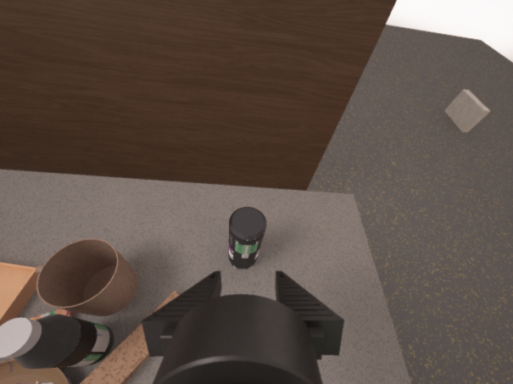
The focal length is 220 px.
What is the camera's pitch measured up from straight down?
about 38°
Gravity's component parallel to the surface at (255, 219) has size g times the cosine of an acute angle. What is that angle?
about 90°
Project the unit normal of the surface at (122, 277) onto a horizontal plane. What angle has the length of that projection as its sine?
about 88°
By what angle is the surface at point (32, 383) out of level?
about 0°
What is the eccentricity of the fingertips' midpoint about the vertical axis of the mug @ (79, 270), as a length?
about 21.0cm
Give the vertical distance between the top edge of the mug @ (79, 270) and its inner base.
about 9.3cm
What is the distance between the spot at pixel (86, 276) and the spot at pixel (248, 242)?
about 27.2cm
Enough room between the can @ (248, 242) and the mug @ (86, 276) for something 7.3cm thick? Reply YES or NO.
YES
